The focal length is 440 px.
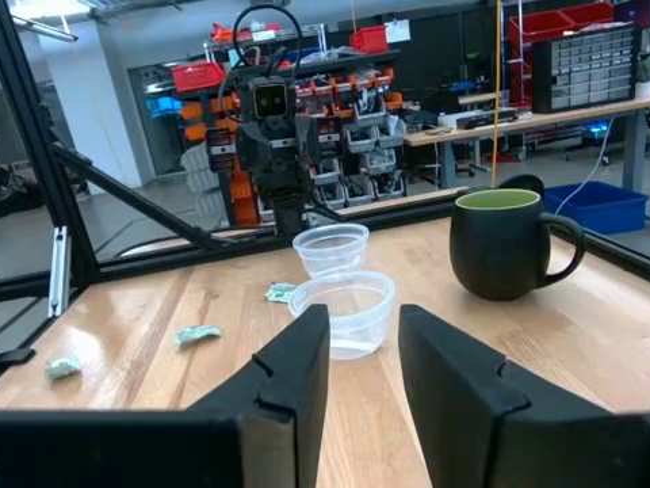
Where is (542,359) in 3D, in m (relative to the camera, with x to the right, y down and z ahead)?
(0.185, 0.099, 0.372)

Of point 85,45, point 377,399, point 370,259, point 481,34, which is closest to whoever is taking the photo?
point 377,399

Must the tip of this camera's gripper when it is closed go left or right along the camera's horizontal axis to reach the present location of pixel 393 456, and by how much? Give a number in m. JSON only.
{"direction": "right", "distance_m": 0.038}

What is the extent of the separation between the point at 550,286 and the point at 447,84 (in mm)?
4166

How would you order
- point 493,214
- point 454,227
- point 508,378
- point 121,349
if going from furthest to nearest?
1. point 121,349
2. point 454,227
3. point 493,214
4. point 508,378

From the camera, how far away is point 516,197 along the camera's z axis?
48.6cm

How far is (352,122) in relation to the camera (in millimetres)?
2280

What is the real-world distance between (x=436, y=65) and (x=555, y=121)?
2136 mm

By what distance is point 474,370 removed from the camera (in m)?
0.07

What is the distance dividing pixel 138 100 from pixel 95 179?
5.04m

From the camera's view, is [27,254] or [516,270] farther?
[27,254]

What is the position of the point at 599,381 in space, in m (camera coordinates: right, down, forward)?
(0.212, 0.106, 0.336)

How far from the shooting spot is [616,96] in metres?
2.43

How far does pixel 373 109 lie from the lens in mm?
2283

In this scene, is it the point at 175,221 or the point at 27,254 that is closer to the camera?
the point at 175,221

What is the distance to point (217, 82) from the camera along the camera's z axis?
2573 mm

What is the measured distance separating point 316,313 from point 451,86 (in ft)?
15.05

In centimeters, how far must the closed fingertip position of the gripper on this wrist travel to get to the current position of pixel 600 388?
31.0

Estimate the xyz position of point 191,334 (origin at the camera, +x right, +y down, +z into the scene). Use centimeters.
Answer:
(-15.1, 10.2, 49.3)

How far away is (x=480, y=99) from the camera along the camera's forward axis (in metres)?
3.76

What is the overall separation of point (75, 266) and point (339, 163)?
183.5 centimetres

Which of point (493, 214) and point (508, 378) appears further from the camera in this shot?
point (493, 214)

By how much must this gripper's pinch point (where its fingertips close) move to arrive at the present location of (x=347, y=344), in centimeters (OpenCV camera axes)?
(1.1, 7.5, 29.8)

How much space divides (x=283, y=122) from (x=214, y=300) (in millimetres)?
258

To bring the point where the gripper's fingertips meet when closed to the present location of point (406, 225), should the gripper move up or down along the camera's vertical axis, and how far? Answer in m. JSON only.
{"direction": "up", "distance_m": 0.051}

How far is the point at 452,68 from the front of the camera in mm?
4221

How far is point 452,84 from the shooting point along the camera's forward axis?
4252mm
